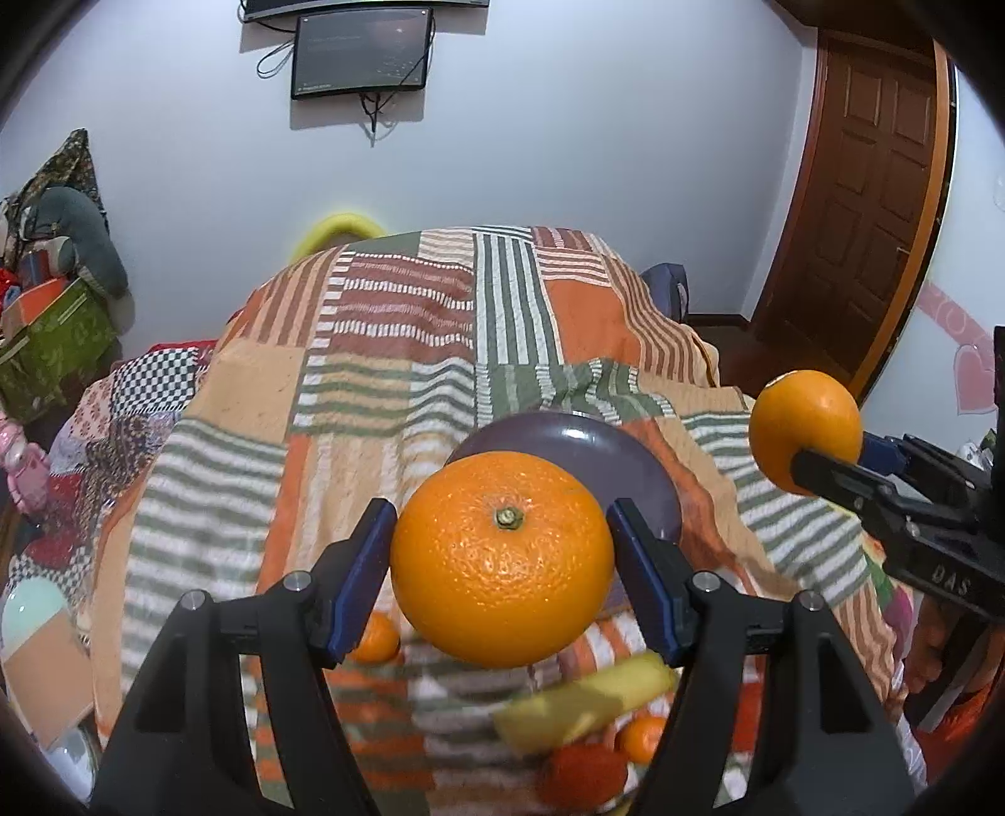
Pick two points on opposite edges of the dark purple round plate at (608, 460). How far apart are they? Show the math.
Physical size ≈ 17.7 cm
Opposite edges: (485, 426), (677, 496)
Size in the image = √((677 − 485)² + (496 − 426)²) = 204 px
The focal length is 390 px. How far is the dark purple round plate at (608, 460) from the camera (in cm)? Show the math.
Distance from the camera = focal length × physical size ÷ size in the image = 390 × 17.7 ÷ 204 = 33.8 cm
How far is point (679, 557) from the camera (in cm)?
8.1
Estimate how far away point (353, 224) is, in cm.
106.2
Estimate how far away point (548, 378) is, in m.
0.440
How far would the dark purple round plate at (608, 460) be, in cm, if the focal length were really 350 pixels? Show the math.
Distance from the camera = focal length × physical size ÷ size in the image = 350 × 17.7 ÷ 204 = 30.4 cm
